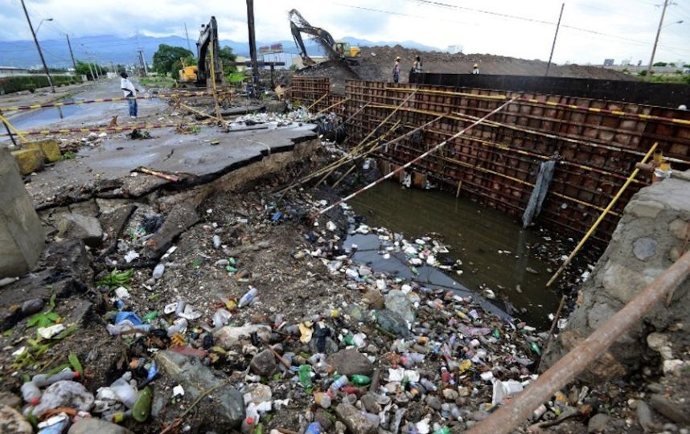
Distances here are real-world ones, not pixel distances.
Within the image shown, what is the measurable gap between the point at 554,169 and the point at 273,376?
7151 millimetres

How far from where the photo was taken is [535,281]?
6.12 m

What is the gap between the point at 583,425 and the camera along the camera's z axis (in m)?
2.42

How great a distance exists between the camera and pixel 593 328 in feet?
10.5

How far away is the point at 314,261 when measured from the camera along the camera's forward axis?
222 inches

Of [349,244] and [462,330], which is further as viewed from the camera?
[349,244]

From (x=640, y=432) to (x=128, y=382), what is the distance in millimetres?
3737

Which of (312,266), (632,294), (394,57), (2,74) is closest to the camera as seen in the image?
(632,294)

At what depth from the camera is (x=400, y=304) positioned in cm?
464

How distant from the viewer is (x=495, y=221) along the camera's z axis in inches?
325

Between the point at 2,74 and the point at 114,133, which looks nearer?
the point at 114,133

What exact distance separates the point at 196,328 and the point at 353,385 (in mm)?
1874

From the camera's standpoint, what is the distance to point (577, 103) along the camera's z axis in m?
6.76

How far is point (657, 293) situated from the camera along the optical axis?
1595 mm

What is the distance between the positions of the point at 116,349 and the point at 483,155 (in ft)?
28.6

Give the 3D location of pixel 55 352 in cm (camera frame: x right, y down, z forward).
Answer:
(-241, 113, 273)

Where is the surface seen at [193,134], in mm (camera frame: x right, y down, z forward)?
(-4452, -2421, 9633)

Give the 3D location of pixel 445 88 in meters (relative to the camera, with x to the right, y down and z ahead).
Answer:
(2.91, -3.72, 9.45)

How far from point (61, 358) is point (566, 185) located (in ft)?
28.2

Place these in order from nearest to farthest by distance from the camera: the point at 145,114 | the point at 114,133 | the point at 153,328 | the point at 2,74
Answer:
the point at 153,328
the point at 114,133
the point at 145,114
the point at 2,74

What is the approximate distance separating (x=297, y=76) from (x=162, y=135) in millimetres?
10449

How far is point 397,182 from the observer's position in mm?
10961

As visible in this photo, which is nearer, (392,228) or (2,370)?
(2,370)
